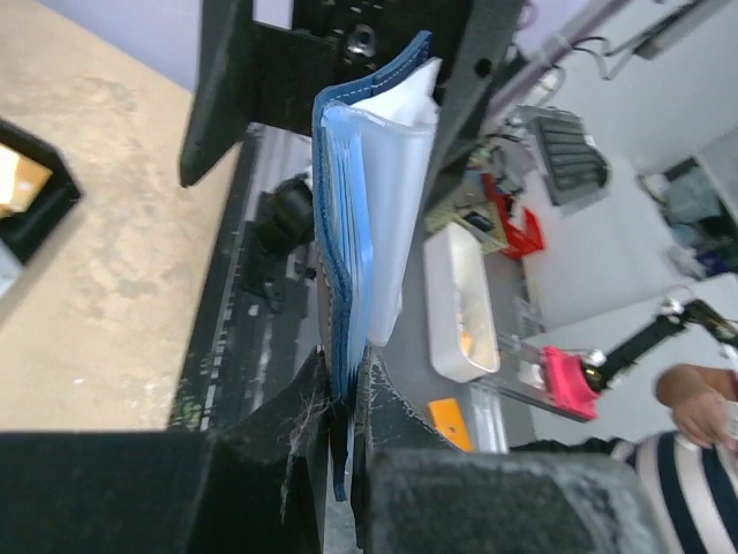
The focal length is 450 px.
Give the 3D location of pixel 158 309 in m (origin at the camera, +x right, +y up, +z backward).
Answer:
(-0.268, -0.036, -0.553)

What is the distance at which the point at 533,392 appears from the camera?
0.983 m

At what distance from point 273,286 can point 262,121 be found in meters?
0.452

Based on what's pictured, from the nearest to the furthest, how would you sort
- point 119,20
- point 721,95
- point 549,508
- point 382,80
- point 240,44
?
point 549,508
point 382,80
point 240,44
point 119,20
point 721,95

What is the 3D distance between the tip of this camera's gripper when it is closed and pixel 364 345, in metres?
0.035

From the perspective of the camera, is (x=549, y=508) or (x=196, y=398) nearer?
(x=549, y=508)

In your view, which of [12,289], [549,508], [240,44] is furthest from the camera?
[12,289]

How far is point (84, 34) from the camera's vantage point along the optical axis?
2.234ft

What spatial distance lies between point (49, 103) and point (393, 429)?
28.18 inches

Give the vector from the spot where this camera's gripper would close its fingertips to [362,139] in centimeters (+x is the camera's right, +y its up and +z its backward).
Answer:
(0.5, 5.8, 4.4)

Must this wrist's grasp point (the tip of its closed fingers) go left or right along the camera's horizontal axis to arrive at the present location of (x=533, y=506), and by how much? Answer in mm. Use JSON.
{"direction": "right", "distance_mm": 19}

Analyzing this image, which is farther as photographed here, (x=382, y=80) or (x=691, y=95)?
(x=691, y=95)

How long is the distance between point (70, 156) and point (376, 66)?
0.529 meters

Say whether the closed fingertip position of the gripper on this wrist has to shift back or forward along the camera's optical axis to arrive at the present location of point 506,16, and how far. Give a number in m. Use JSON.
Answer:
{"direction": "forward", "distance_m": 0.032}

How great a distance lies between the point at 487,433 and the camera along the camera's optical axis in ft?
2.790

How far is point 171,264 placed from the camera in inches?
23.33

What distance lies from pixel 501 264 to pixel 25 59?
2869 millimetres

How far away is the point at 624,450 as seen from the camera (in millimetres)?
1078

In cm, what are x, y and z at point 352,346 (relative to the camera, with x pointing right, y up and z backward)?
(-0.5, -1.6, -10.8)

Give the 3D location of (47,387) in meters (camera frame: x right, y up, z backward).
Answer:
(-0.325, -0.106, -0.440)

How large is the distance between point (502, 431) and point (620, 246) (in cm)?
233.9

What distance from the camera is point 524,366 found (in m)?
1.056

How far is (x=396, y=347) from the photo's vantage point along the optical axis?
793 mm

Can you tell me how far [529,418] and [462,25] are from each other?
2.594 m

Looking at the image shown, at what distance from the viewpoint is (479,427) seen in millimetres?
842

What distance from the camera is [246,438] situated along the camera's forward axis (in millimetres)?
74

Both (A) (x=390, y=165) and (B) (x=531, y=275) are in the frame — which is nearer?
(A) (x=390, y=165)
